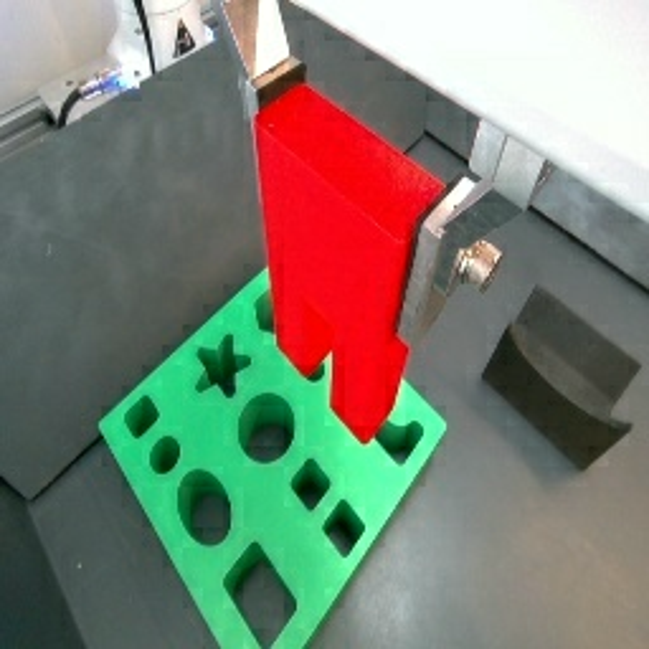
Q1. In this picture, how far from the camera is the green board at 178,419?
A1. About 36.8 cm from the camera.

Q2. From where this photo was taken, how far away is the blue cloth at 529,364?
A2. No blue cloth in view, so I can't say.

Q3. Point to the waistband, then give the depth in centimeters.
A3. No waistband in view, so I can't say.

